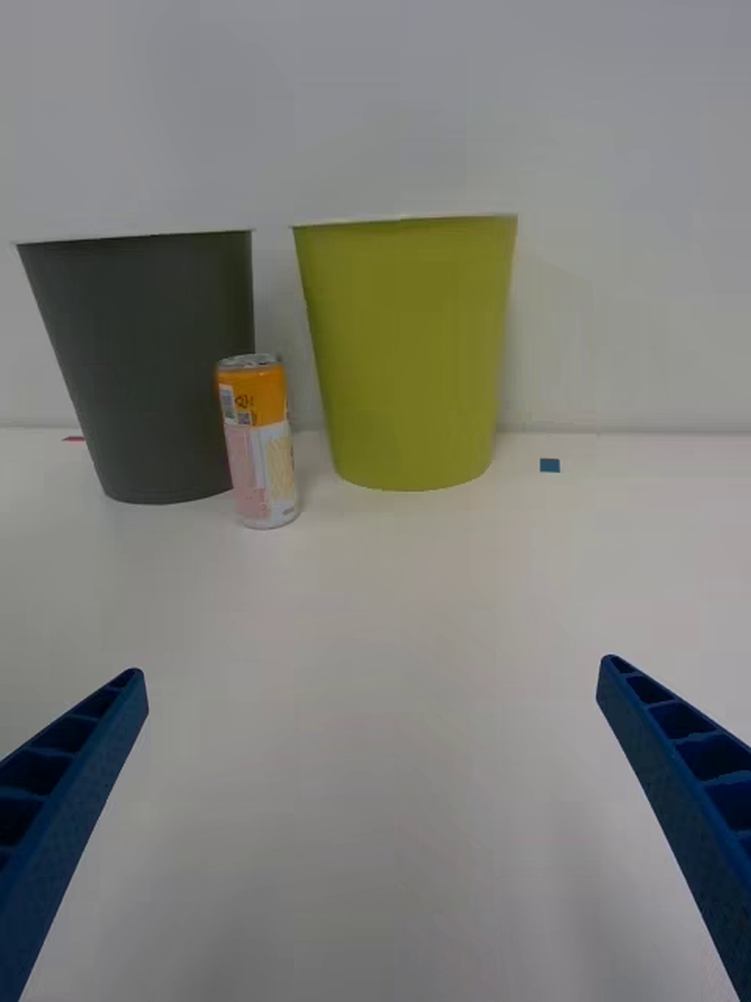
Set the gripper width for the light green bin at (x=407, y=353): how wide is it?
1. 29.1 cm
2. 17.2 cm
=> 2.
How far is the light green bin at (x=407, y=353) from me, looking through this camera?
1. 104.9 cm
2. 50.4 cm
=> 2.
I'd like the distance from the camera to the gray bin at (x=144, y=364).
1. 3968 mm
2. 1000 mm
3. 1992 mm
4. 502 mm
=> 4.
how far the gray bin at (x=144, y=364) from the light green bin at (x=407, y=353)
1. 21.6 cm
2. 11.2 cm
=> 1.
